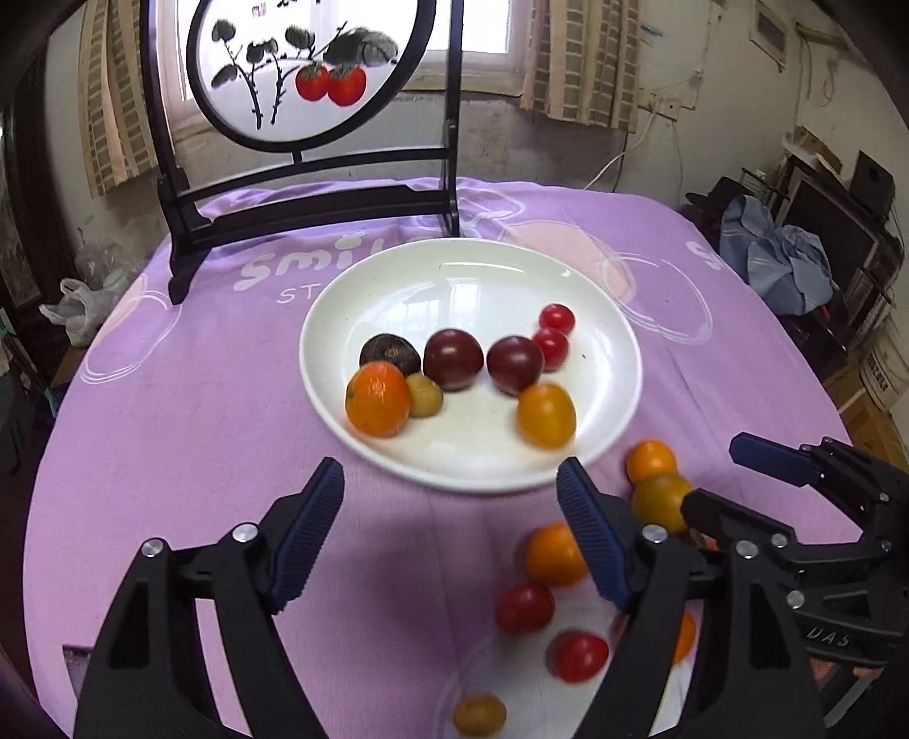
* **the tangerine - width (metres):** 0.038
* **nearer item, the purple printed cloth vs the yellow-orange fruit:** yellow-orange fruit
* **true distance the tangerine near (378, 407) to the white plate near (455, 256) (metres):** 0.196
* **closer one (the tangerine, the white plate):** tangerine
